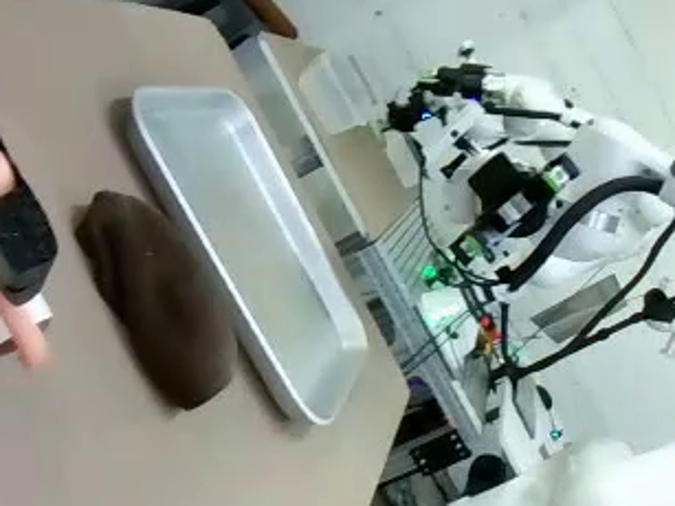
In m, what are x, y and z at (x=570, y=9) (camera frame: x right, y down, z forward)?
(1.091, -1.155, 3.544)

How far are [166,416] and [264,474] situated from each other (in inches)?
4.95

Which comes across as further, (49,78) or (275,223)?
(275,223)

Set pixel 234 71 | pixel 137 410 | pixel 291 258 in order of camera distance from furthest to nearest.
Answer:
1. pixel 234 71
2. pixel 291 258
3. pixel 137 410

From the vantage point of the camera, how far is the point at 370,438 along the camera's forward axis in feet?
2.90

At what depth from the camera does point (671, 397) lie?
352.1 cm

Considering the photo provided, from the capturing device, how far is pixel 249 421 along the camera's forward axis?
2.160ft

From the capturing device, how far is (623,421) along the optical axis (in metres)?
3.59

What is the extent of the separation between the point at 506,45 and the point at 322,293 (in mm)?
2987

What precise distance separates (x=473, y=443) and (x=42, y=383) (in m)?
1.98

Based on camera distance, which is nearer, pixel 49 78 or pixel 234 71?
pixel 49 78

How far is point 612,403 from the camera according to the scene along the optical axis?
3591 mm

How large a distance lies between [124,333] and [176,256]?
8.4 cm

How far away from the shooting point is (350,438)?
842 mm

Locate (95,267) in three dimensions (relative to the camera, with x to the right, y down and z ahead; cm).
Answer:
(-17.5, 0.9, 56.1)

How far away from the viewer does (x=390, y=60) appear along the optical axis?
3.78 m

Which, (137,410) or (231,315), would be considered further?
(231,315)

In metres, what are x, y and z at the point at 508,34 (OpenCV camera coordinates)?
(0.806, -1.042, 3.630)

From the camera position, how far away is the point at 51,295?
499 millimetres

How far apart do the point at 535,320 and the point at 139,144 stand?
220.3cm

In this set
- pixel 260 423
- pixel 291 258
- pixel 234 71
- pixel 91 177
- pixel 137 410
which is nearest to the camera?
pixel 137 410

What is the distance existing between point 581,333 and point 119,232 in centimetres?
218.9

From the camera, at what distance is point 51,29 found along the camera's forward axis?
0.66m
